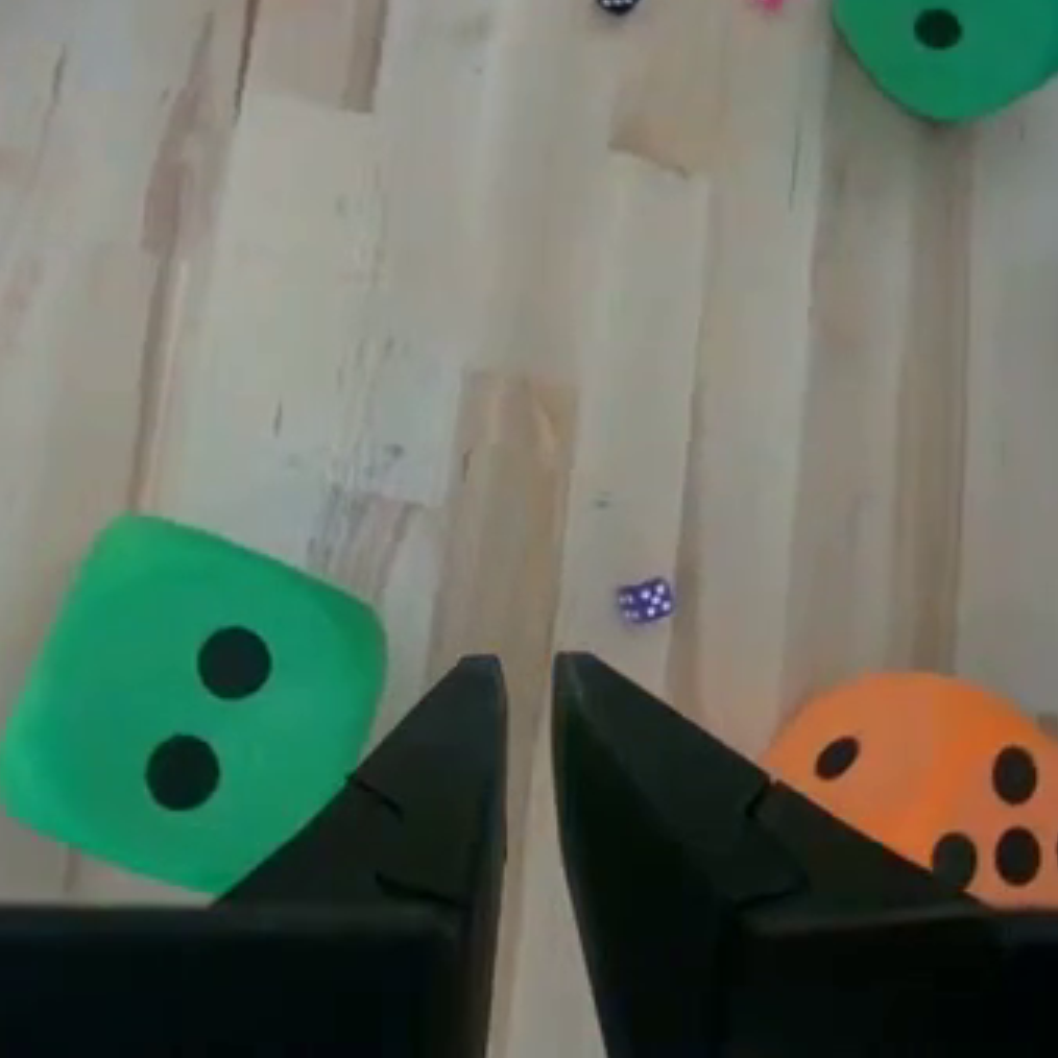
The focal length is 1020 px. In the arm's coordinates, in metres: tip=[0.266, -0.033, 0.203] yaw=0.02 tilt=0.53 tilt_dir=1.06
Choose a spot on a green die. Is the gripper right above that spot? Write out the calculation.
Green die: at (192, 718)
Where the gripper would land: (316, 652)
Offset right in the picture ≈ -0.028 m
Offset up in the picture ≈ -0.014 m
Picture right, in the arm's axes = (cos(yaw), sin(yaw)) = (cos(0.02), sin(0.02)) = (1.000, 0.020)
Picture up, in the arm's axes = (-sin(yaw), cos(yaw)) = (-0.020, 1.000)
Move = offset right · picture right + offset up · picture up = -0.028 · (1.000, 0.020) + (-0.014) · (-0.020, 1.000) = (-0.028, -0.015) m
New position = tip + move = (0.266, -0.033) + (-0.028, -0.015) = (0.238, -0.048) m
Length of the move = √((-0.028)² + (-0.015)²) = 0.032 m
Lined up (within 0.02 m)? 0.032 ≥ 0.02, so no
